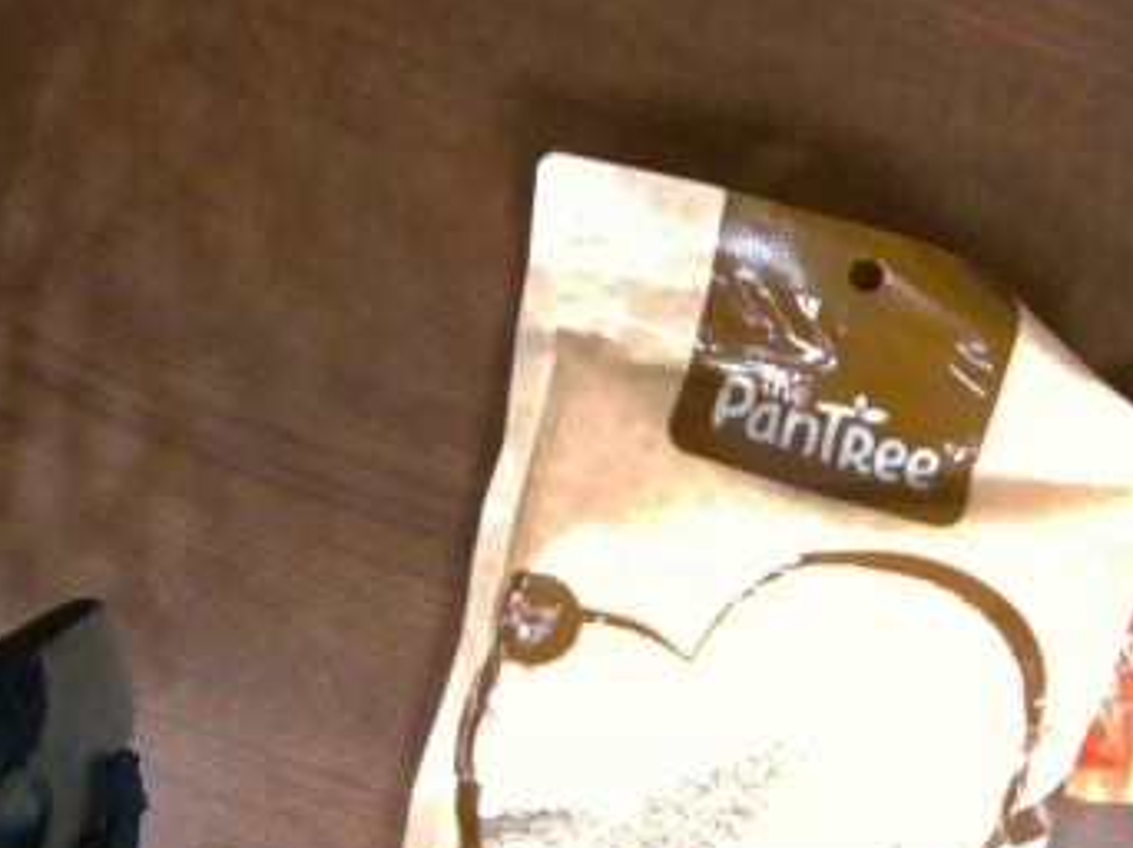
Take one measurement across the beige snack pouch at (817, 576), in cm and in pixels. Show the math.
True size ≈ 15.1 cm
Edges: (484, 510), (1121, 637)
Size in the image = √((1121 - 484)² + (637 - 510)²) = 650 px
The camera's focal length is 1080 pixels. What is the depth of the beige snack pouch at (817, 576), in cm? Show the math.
Depth = focal length · true size / size in the image = 1080 · 15.1 / 650 = 25.1 cm
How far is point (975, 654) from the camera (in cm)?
24.3
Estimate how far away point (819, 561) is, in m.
0.245
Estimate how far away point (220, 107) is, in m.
0.277
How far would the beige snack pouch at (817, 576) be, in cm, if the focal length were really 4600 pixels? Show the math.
Depth = focal length · true size / size in the image = 4600 · 15.1 / 650 = 106.9 cm
